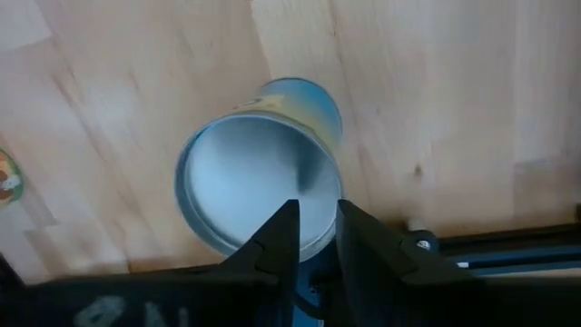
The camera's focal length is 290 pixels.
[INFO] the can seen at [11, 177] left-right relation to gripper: left
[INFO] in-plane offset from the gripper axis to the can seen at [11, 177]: 25.1 centimetres to the left, 4.5 centimetres down
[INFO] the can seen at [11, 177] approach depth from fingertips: 13.3 centimetres
